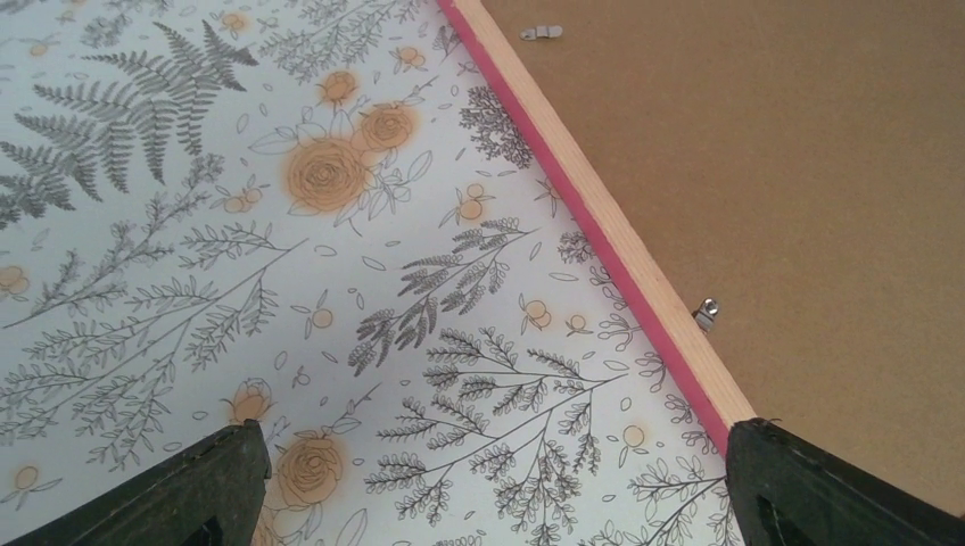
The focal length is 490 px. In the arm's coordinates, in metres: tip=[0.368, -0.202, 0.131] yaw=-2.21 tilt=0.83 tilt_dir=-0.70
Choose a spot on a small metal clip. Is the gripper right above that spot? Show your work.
Small metal clip: at (541, 31)
Where the gripper would land: (480, 462)
Error right in the image: about 0.036 m
Error up in the image: about 0.227 m
Image right, in the arm's axes = (cos(yaw), sin(yaw)) = (cos(-2.21), sin(-2.21)) = (-0.597, -0.803)
Image up, in the arm's axes = (-sin(yaw), cos(yaw)) = (0.803, -0.597)
Move = error right * image right + error up * image up = 0.036 * (-0.597, -0.803) + 0.227 * (0.803, -0.597) = (0.161, -0.164) m
Target = tip + move = (0.368, -0.202) + (0.161, -0.164) = (0.529, -0.366) m
Distance to move = sqrt(0.161^2 + (-0.164)^2) = 0.230 m
Lined up (within 0.02 m)? 0.230 >= 0.02, so no
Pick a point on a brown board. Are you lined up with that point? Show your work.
Brown board: at (761, 114)
Where the gripper would land: (480, 462)
Error right in the image: about 0.151 m
Error up in the image: about 0.171 m
Image right, in the arm's axes = (cos(yaw), sin(yaw)) = (cos(-2.21), sin(-2.21)) = (-0.597, -0.803)
Image up, in the arm's axes = (-sin(yaw), cos(yaw)) = (0.803, -0.597)
Move = error right * image right + error up * image up = 0.151 * (-0.597, -0.803) + 0.171 * (0.803, -0.597) = (0.047, -0.223) m
Target = tip + move = (0.368, -0.202) + (0.047, -0.223) = (0.415, -0.425) m
Distance to move = sqrt(0.047^2 + (-0.223)^2) = 0.228 m
Lined up (within 0.02 m)? 0.228 >= 0.02, so no
